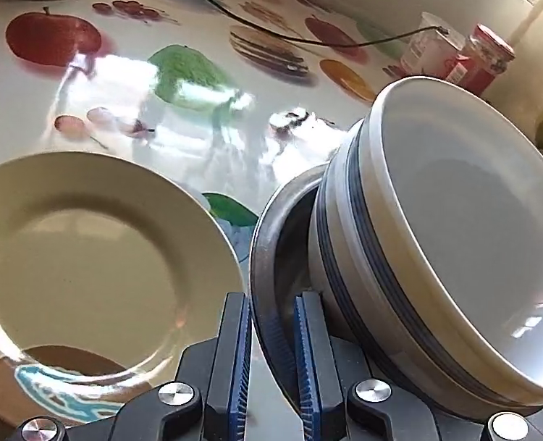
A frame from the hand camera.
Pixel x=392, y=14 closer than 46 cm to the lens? no
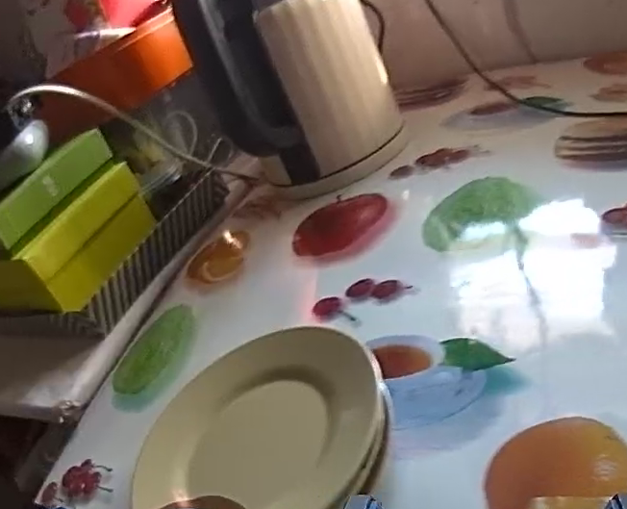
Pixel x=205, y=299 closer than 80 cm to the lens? yes
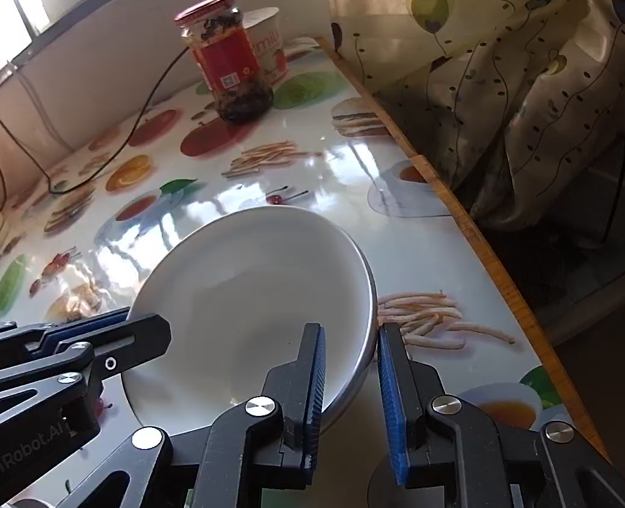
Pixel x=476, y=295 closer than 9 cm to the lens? no
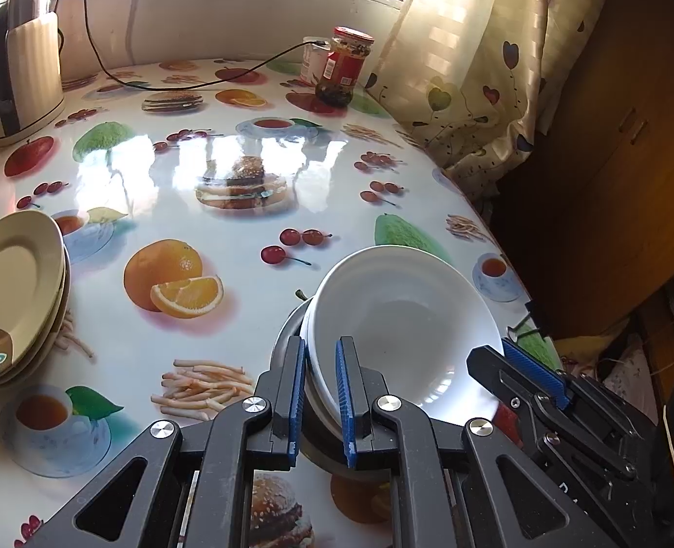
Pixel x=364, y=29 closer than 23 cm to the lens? no
